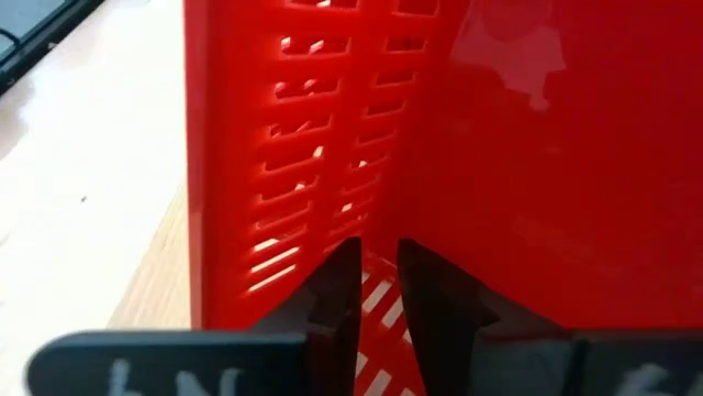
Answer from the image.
camera distance: the point at x=529, y=33 less than the point at x=378, y=294?
yes
camera distance: the point at x=124, y=210 less than the point at x=366, y=114?
no
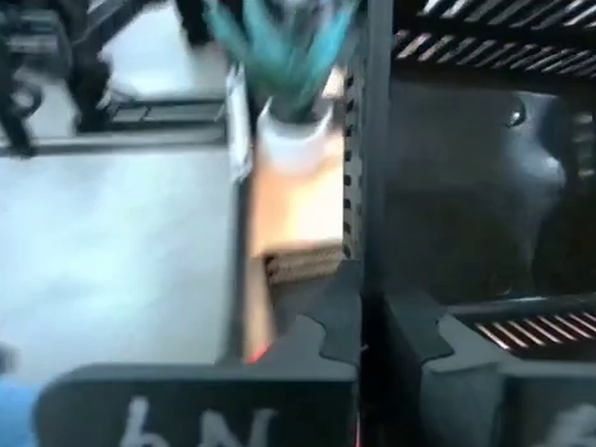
camera distance: the point at x=383, y=68 less than the point at x=419, y=37?
yes
camera distance: the point at x=296, y=408 less than the point at x=414, y=91?
yes
